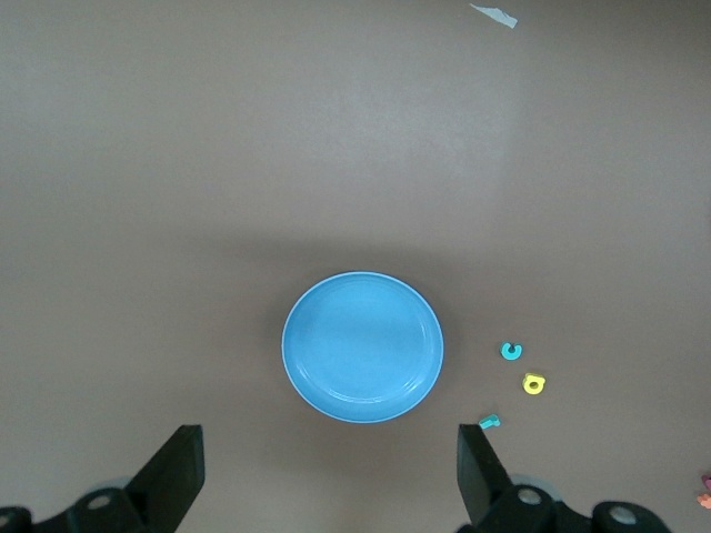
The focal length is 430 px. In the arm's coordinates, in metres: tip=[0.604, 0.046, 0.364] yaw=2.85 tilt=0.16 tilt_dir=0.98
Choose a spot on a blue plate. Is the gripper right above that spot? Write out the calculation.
Blue plate: pixel (362, 347)
Where the gripper would land: (364, 249)
Error right in the picture: about -0.003 m
Error up in the picture: about -0.124 m
Picture right, in the arm's axes = (cos(yaw), sin(yaw)) = (cos(2.85), sin(2.85)) = (-0.958, 0.287)
Picture up, in the arm's axes = (-sin(yaw), cos(yaw)) = (-0.287, -0.958)
Move = error right * picture right + error up * picture up = -0.003 * (-0.958, 0.287) + (-0.124) * (-0.287, -0.958) = (0.038, 0.118) m
Target = tip + move = (0.604, 0.046) + (0.038, 0.118) = (0.642, 0.164) m
Length of the move = sqrt(0.038^2 + 0.118^2) = 0.124 m
Lined up (within 0.02 m)? 0.124 >= 0.02, so no
